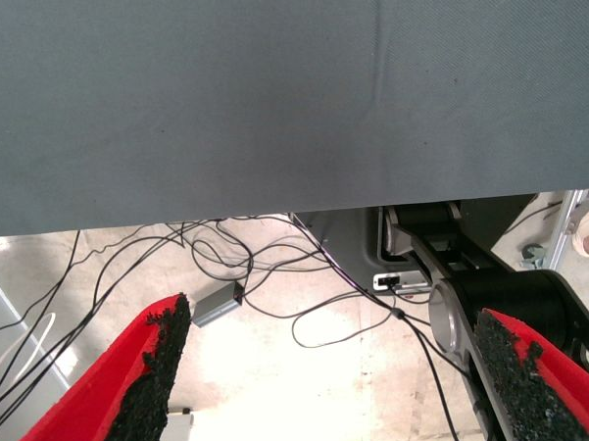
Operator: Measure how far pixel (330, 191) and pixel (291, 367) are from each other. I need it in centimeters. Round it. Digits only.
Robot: 161
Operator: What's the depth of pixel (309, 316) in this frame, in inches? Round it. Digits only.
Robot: 60
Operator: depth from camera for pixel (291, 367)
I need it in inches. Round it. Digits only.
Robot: 67
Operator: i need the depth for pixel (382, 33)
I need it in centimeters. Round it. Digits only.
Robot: 20
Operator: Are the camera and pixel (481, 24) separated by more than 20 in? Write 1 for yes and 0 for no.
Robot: 0
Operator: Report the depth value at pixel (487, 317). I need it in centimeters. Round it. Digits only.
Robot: 9
